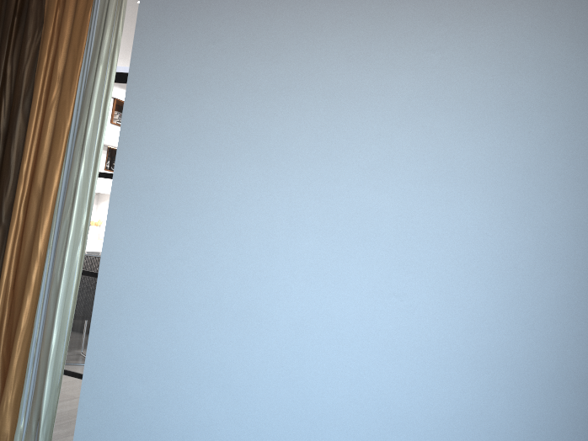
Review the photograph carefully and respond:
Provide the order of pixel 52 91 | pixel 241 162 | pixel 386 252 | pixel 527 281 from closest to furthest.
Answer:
1. pixel 527 281
2. pixel 386 252
3. pixel 241 162
4. pixel 52 91

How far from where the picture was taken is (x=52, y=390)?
3.45 metres

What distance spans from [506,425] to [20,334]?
7.16 feet

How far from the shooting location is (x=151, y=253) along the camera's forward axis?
11.3 feet

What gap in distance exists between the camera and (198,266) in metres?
3.34

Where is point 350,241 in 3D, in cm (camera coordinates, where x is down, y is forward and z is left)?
(9, 310, -23)

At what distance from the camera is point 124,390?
3430 millimetres

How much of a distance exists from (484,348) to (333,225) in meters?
0.77

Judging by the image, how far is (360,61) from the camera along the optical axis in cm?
314

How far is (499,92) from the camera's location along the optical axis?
2930 mm

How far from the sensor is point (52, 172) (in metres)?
3.51

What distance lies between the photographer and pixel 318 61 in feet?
10.5

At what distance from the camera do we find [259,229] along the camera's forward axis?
10.7 ft

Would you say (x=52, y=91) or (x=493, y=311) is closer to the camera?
(x=493, y=311)

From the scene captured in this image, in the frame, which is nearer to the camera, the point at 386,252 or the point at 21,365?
the point at 386,252

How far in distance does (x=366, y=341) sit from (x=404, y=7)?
54.3 inches

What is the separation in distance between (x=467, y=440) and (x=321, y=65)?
5.36 ft

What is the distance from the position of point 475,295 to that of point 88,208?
5.95 ft

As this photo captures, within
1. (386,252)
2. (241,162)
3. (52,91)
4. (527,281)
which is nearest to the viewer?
(527,281)

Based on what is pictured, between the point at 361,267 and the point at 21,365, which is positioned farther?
the point at 21,365

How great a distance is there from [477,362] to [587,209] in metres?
0.70

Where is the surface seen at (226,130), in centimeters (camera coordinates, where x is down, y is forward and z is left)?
(-40, 334, 30)

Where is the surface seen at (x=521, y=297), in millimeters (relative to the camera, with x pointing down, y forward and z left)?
(290, 2847, -853)
